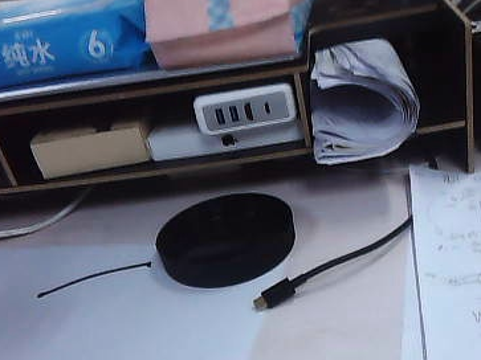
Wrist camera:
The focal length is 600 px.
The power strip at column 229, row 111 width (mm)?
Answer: 31 millimeters
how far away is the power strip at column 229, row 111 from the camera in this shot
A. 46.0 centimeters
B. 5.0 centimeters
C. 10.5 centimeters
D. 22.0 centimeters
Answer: A.
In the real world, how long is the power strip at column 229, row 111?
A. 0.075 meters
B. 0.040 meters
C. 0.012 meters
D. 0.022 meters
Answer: A.
